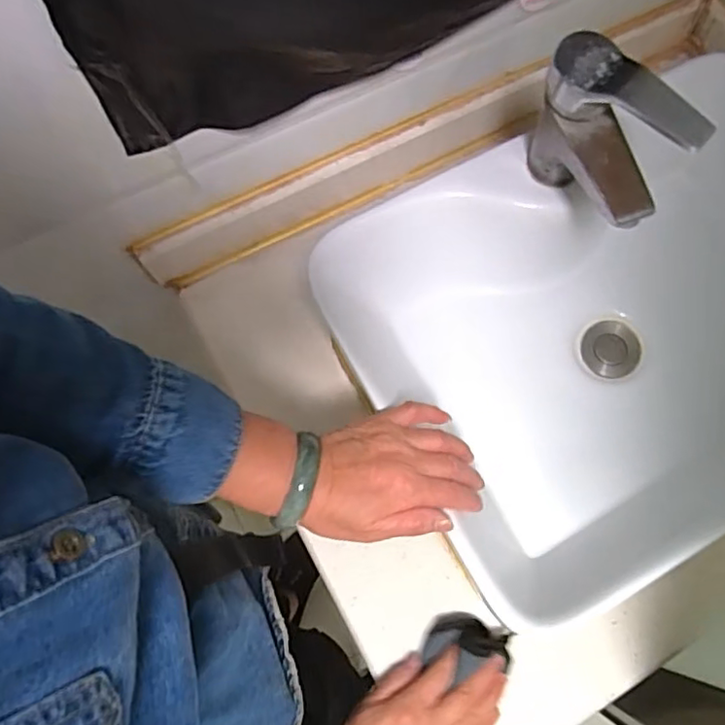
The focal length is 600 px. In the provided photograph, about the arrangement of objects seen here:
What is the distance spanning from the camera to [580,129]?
441 millimetres

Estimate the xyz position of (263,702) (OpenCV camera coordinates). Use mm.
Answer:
(-70, 250, 442)

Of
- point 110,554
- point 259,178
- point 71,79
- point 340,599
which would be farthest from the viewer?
point 259,178

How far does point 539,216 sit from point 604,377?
0.574 feet

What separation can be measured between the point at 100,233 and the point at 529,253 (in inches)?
15.54

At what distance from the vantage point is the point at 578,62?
415 mm

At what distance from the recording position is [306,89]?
0.525m

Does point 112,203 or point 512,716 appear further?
point 112,203

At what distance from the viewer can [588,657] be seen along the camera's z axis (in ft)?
1.618

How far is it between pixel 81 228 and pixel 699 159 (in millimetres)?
600

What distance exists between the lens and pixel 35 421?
32.4 centimetres

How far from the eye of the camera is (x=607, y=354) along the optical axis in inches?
22.84

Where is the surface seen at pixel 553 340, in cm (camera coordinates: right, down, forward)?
(20.1, -2.3, 60.4)

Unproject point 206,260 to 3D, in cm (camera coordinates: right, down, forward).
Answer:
(-15.5, -10.3, 66.3)

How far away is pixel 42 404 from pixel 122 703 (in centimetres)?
15.2

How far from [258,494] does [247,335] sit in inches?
11.28

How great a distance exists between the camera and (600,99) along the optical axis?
410 mm

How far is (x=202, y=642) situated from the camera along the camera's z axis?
1.312 ft

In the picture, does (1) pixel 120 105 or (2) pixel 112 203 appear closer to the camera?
(1) pixel 120 105

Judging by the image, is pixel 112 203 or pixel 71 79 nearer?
pixel 71 79

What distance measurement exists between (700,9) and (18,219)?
29.72 inches

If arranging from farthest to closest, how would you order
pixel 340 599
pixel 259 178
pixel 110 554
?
pixel 259 178, pixel 340 599, pixel 110 554

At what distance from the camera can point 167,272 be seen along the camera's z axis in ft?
2.137
